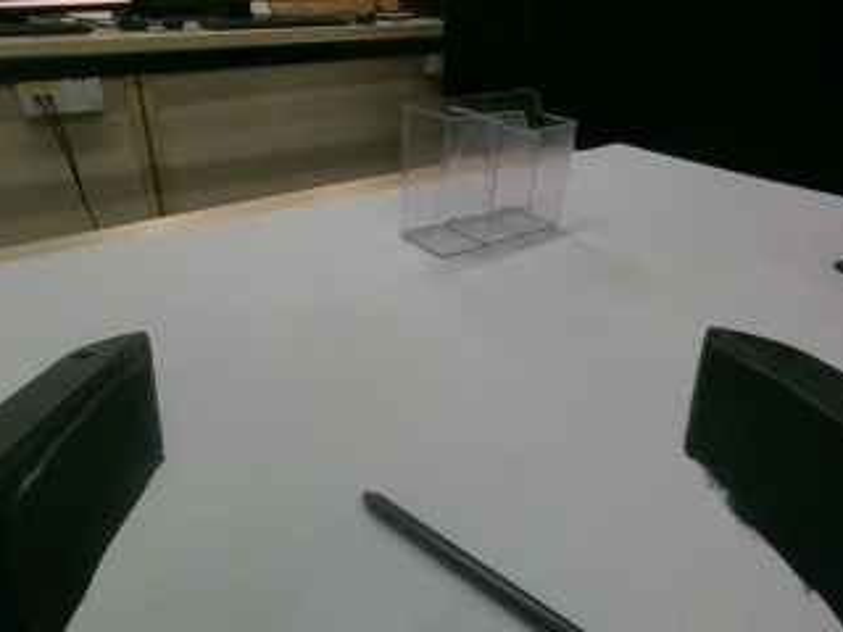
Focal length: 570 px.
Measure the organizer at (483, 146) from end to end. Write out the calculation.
True size ≈ 12.0 cm
Endpoints: (488, 96), (488, 243)
Size in pixels = 243 − 96 = 147 px
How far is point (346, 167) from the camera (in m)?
1.851
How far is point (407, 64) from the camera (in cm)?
182.0
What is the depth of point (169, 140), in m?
1.489
